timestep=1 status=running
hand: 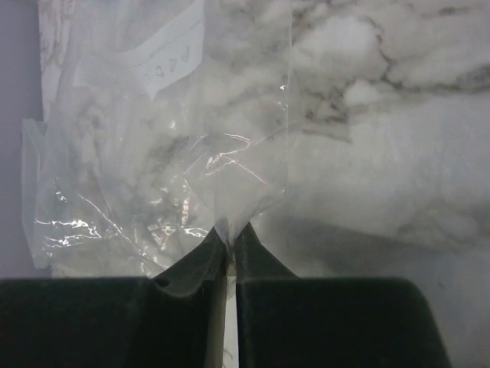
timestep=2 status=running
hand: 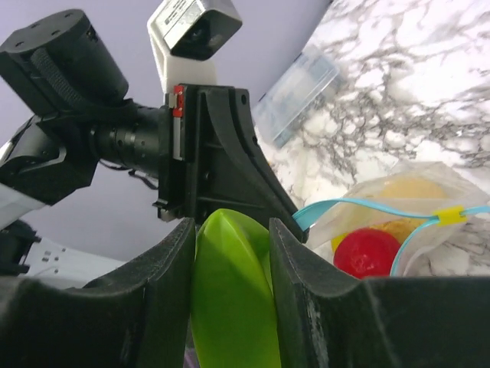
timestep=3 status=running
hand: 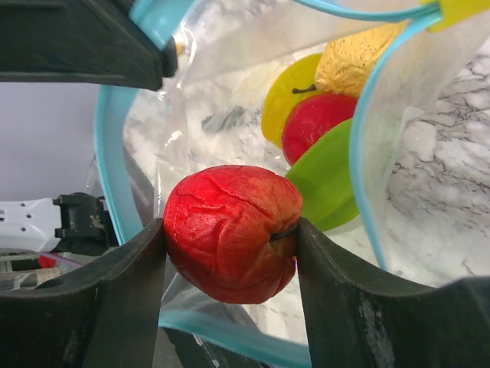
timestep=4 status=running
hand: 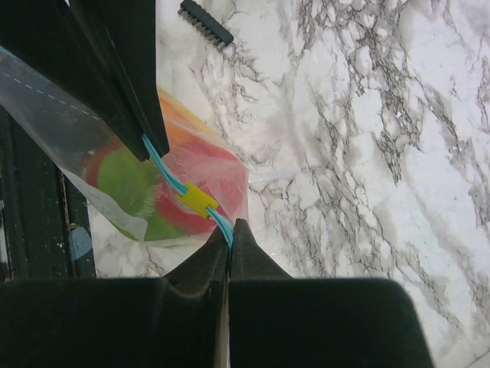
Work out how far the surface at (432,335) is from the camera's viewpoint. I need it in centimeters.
36.7

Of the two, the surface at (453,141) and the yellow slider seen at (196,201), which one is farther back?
surface at (453,141)

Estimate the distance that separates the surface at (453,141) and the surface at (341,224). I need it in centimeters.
18.9

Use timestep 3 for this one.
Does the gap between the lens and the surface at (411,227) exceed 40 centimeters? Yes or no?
No

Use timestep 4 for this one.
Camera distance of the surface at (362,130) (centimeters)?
38.1

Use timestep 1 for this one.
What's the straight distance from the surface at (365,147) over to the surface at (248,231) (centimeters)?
5.8

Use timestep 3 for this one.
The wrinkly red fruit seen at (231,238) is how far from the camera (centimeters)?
11.1

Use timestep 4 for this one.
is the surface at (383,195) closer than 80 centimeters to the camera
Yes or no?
Yes

